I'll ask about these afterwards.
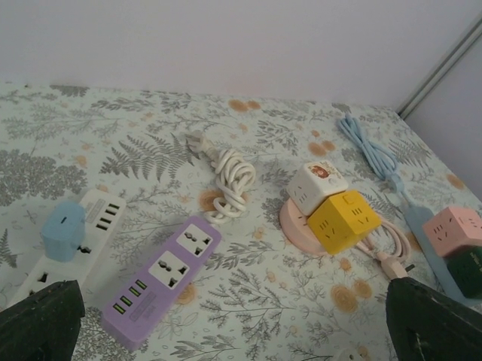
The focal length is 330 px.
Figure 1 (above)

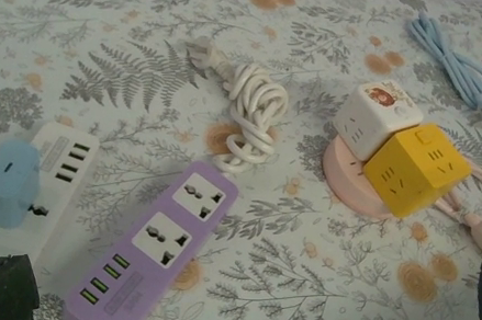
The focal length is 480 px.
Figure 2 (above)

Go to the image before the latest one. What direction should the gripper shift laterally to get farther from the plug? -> right
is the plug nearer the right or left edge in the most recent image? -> left
